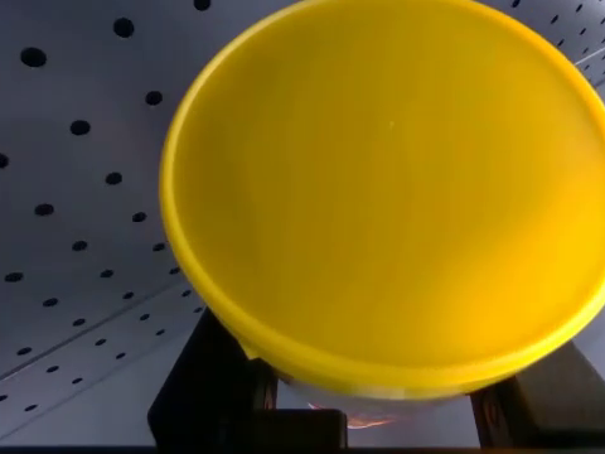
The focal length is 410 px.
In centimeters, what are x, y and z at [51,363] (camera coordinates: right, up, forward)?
(-13.3, -7.3, 22.5)

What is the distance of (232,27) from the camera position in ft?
0.531

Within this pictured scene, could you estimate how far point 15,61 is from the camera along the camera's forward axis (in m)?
0.136

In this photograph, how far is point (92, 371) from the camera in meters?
0.243

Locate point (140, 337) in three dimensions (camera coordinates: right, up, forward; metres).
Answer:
(-0.095, -0.065, 0.249)

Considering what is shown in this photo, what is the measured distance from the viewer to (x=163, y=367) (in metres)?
0.249

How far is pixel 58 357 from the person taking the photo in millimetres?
225

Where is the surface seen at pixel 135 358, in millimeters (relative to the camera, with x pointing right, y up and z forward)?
(-100, -80, 254)

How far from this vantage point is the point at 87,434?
0.752 ft

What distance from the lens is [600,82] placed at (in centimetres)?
37.1

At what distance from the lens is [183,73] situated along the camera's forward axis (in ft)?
0.547

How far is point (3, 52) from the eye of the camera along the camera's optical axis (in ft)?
0.438
